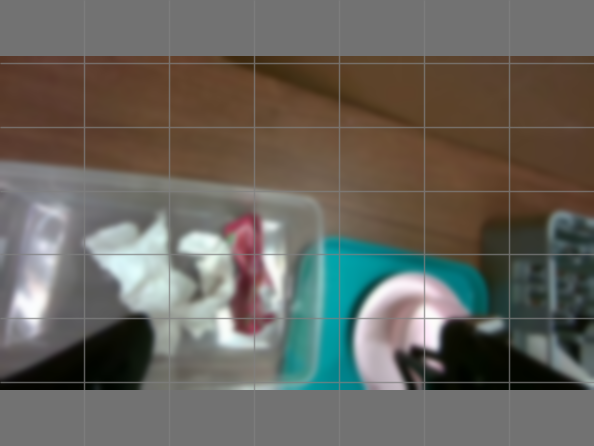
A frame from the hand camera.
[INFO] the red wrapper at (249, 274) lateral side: left
